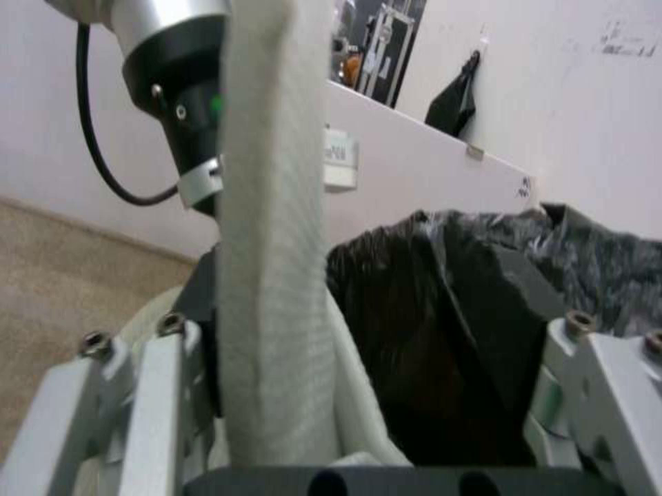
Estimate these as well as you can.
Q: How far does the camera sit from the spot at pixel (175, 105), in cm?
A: It's 17.0 cm away.
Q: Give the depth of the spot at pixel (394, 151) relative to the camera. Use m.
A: About 0.778 m.
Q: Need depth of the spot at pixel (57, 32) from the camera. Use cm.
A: Somewhere near 64.2 cm.
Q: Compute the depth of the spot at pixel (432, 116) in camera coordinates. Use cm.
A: Roughly 137.0 cm.
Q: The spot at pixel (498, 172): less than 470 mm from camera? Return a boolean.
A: False
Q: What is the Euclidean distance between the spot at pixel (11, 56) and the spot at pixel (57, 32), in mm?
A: My estimate is 99 mm.
